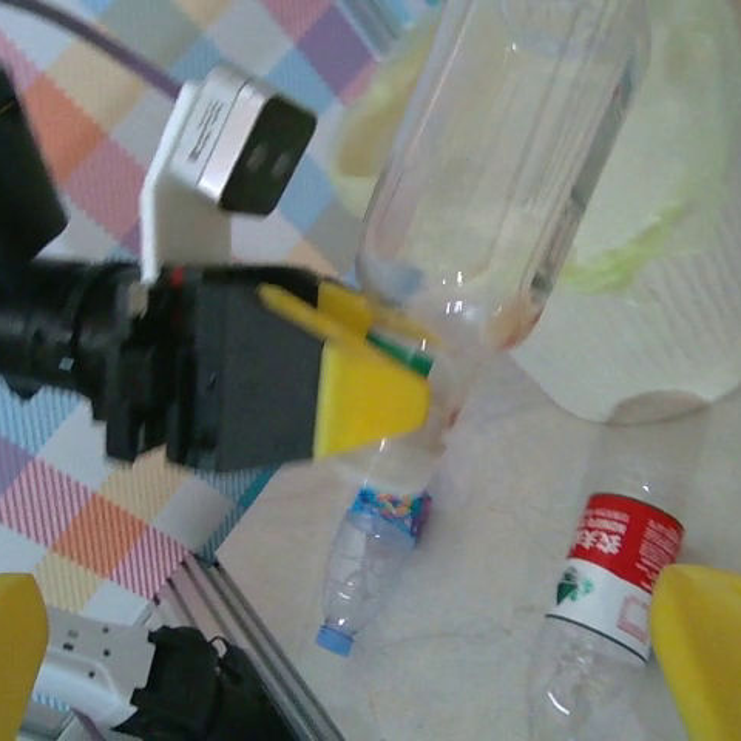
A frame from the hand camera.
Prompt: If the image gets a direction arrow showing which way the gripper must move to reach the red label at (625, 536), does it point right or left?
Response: right

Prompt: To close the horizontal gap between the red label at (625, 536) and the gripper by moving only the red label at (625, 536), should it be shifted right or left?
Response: left

